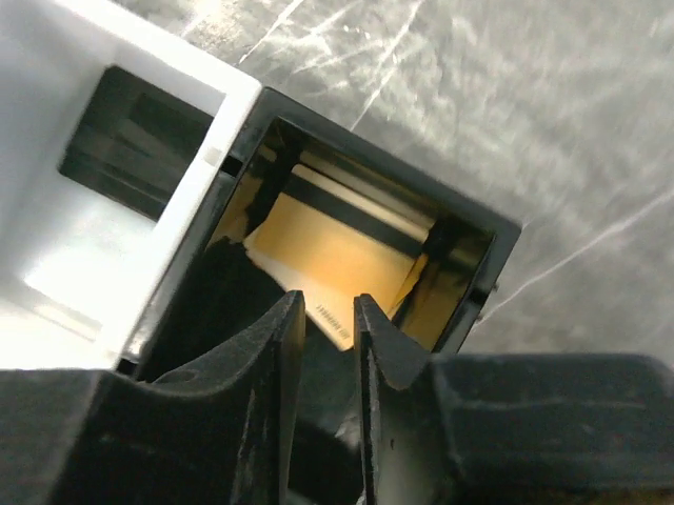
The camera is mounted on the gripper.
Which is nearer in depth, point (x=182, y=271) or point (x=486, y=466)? Going with point (x=486, y=466).
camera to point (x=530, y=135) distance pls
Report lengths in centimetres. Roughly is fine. Estimated at 25 cm.
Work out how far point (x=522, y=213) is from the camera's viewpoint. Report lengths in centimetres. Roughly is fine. Roughly 25 cm.
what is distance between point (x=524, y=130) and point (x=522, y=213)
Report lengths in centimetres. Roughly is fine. About 5 cm apart.
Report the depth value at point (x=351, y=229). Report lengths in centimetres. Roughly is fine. 24 cm, roughly.
